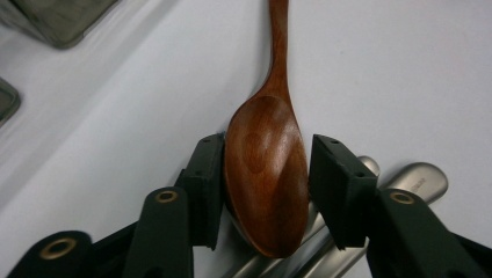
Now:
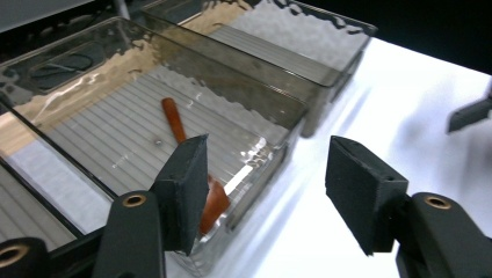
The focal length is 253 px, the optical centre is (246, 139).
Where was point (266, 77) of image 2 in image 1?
out of view
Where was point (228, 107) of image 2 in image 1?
out of view
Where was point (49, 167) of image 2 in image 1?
out of view
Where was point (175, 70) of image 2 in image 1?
out of view
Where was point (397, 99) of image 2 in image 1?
out of view
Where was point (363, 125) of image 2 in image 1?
out of view
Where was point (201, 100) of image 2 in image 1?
out of view
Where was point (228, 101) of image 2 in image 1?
out of view
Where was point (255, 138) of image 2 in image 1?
out of view
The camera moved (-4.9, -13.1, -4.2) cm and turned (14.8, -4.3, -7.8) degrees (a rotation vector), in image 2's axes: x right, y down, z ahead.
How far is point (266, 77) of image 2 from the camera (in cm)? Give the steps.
In image 1: out of view, so can't triangulate
Depth ≈ 26.4 cm
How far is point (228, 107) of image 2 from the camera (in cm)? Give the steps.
In image 1: out of view, so can't triangulate
Depth ≈ 29.4 cm
